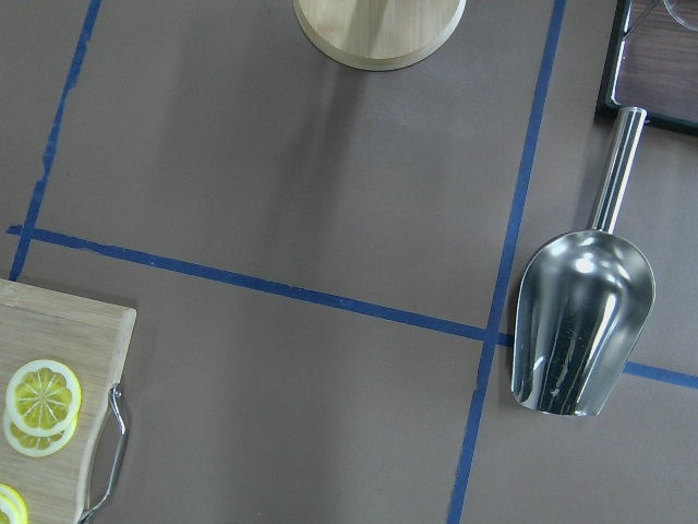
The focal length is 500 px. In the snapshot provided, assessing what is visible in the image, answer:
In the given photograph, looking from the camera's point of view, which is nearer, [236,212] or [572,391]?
[572,391]

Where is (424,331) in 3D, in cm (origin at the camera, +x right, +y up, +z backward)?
(6.1, -5.8, -41.2)

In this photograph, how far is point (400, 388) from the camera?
16.08 inches

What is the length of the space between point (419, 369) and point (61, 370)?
0.929 ft

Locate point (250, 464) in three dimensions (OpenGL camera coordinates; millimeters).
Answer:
(-80, -164, -406)

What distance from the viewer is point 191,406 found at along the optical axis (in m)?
0.41

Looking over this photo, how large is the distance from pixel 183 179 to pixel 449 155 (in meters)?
0.23

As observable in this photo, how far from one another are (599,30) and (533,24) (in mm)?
56

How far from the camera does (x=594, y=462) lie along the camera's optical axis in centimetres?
39.9

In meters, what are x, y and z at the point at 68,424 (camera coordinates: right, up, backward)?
(-0.220, -0.128, -0.393)

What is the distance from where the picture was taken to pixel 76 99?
43.9 cm

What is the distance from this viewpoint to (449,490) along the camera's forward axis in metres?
0.40

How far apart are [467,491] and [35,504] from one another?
0.34 meters

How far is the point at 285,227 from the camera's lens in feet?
1.39

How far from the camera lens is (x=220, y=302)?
1.374 ft

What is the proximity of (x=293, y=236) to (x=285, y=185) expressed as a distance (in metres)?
0.04

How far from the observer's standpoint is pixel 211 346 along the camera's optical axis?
41.5 centimetres

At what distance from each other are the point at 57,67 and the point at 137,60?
72mm

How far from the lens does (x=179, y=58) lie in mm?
441
